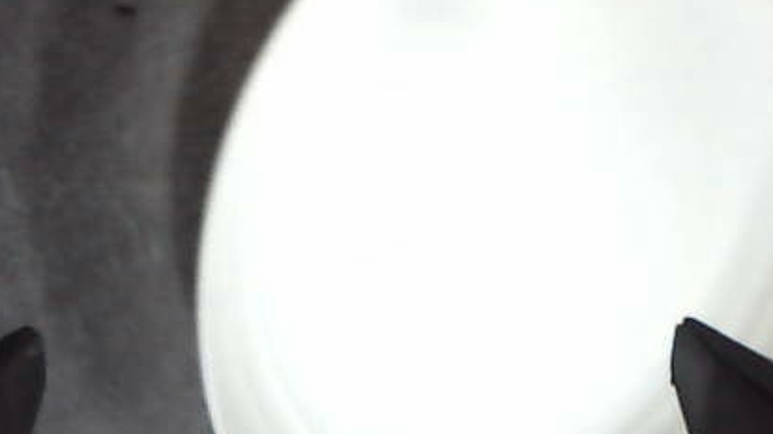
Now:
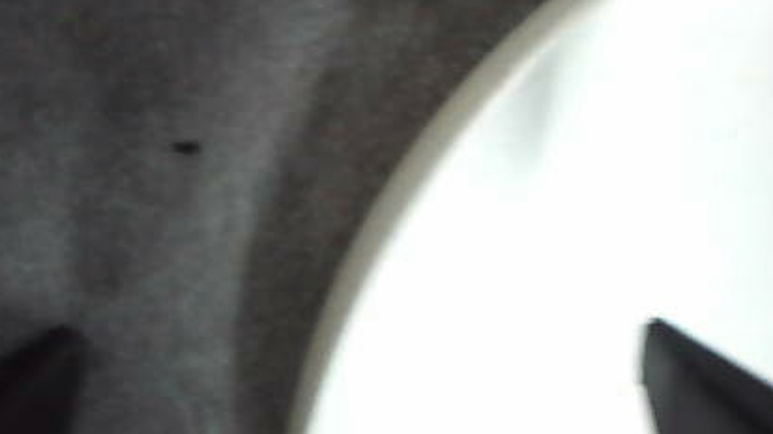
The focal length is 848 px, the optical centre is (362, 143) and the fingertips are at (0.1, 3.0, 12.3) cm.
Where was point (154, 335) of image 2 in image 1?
[104, 160]
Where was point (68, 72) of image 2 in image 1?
out of view
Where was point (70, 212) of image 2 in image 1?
[37, 52]
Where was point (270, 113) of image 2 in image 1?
out of view
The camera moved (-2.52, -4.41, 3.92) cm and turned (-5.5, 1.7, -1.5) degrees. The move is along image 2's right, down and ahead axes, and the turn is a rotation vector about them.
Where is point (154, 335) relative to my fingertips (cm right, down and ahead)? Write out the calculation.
In image 1: (104, 160)
Lens distortion: small
Corrected for the turn = (104, 160) rotated by (5.5, -1.7, 1.5) degrees = (76, 71)
Shift in y = 71 - 335 = -264 px
Pixels from centre = 71 - 143 = -72 px
Depth = (focal length * move down - pixels from centre * move ahead) / shift = (848 * (-4.41) - (-72) * 3.92) / (-264) = (-3739.68 - (-282.24)) / (-264) = -3457.44 / (-264) = 13.1 cm
Right of the camera = (x - centre x) * depth / focal length = (154 - 362) * 13.1 / 848 = -3.2 cm
Down from the camera = (y - centre y) * depth / focal length = (335 - 143) * 13.1 / 848 = 3.0 cm
From the fingertips = (right, down, depth) - fingertips = (-3.2, 3.0, 13.1) - (0.1, 3.0, 12.3) = (-3.3, 0.0, 0.8) cm
If I closed now, would that point be between the fingertips? maybe
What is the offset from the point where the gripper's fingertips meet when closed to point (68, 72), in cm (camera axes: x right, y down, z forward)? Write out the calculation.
In image 1: out of view, so can't triangulate
Depth by eye ≈ 11.4 cm
Right of the camera = (x - centre x) * depth / focal length = (68 - 362) * 11.4 / 848 = -4.0 cm
Down from the camera = (y - centre y) * depth / focal length = (72 - 143) * 11.4 / 848 = -1.0 cm
From the fingertips = (right, down, depth) - fingertips = (-4.0, -1.0, 11.4) - (0.1, 3.0, 12.3) = (-4.1, -4.0, -0.9) cm
If I closed now, would that point be between the fingertips? no
